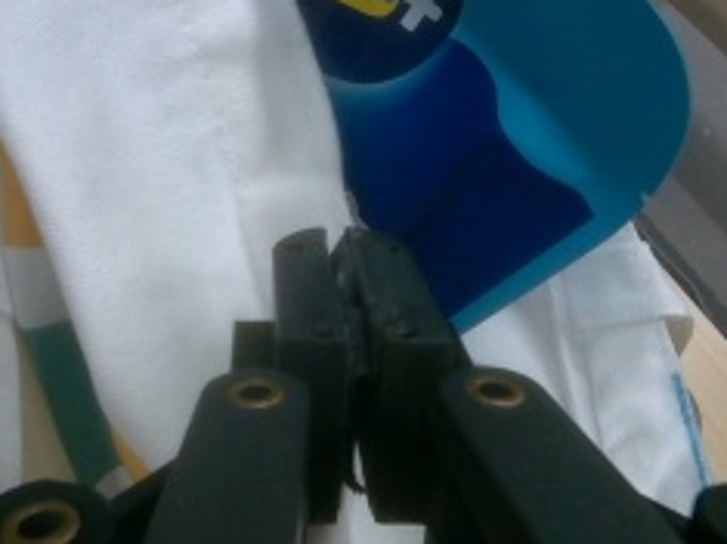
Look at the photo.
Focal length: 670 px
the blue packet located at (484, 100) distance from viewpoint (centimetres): 17
